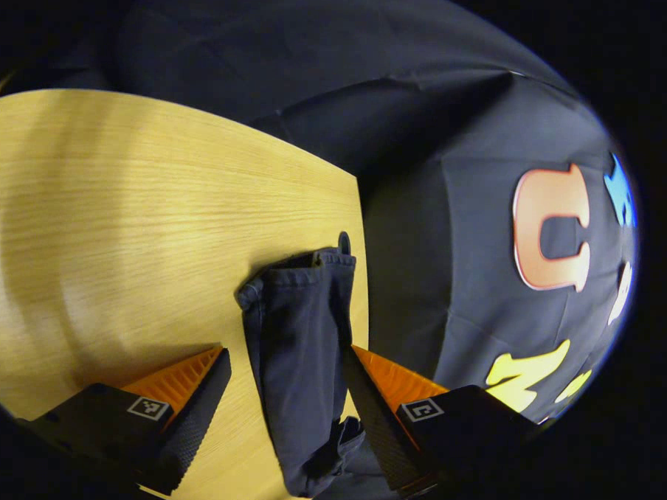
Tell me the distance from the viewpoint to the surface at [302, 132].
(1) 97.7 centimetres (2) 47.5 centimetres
(2)
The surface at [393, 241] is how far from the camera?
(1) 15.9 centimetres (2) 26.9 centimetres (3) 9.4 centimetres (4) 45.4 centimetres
(4)
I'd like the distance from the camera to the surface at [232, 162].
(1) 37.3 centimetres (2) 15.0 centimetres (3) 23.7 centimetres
(2)
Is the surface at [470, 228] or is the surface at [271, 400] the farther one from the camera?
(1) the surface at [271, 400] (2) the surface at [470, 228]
(2)
